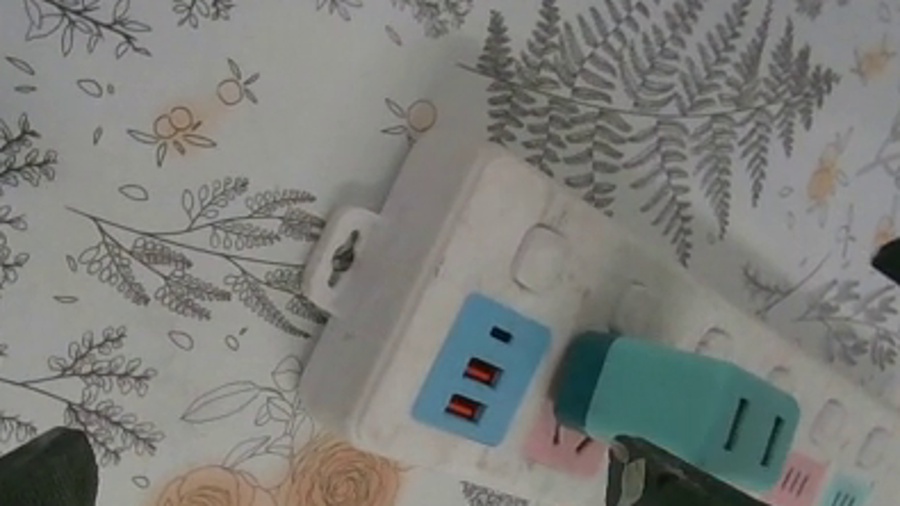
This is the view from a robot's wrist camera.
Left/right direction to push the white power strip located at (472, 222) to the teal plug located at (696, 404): right.
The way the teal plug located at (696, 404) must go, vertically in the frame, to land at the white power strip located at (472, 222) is up.
